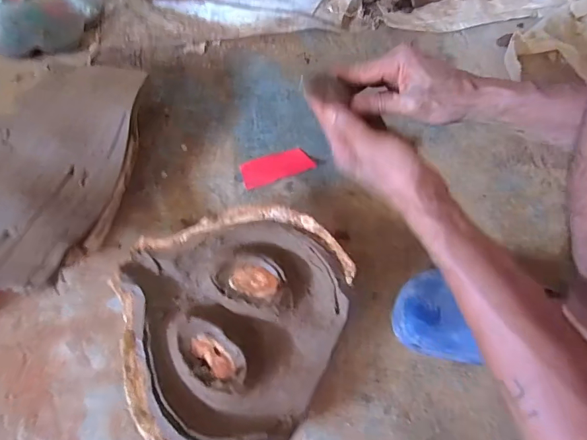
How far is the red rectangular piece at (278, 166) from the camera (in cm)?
60.2
